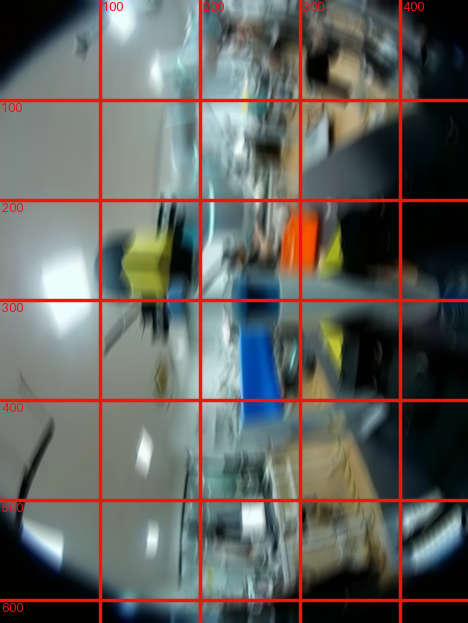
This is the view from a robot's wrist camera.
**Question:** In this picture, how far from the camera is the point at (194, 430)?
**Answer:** about 4.14 meters

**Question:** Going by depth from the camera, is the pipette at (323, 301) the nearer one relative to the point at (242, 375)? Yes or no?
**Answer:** yes

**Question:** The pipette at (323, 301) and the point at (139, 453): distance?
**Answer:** about 3.89 meters

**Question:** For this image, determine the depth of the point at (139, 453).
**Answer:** about 2.43 meters

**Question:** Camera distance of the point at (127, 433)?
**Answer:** about 2.28 meters

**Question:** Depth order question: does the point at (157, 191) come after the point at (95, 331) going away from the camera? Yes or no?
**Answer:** yes

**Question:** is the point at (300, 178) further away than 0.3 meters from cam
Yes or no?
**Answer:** yes

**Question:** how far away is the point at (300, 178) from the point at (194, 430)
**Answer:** about 5.15 meters

